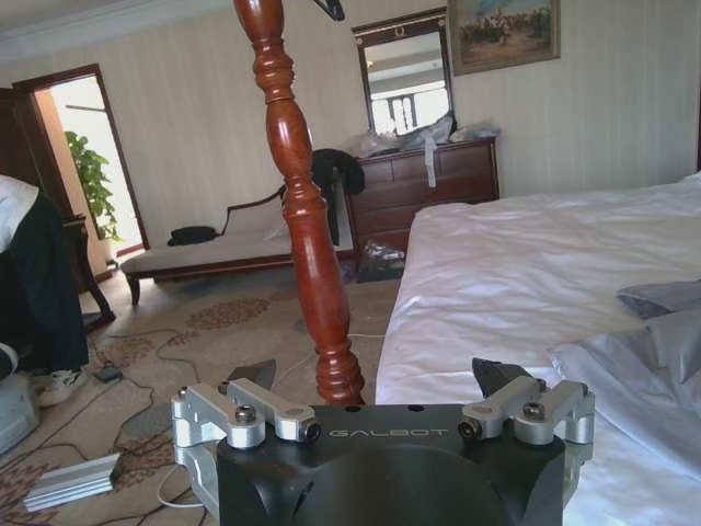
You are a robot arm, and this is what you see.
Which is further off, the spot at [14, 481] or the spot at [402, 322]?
spot at [14, 481]
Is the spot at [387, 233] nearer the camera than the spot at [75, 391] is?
nope
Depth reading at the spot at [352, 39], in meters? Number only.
3.53
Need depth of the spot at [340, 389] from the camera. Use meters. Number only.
0.89
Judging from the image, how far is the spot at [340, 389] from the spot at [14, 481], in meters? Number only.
1.39
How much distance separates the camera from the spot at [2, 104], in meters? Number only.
3.95
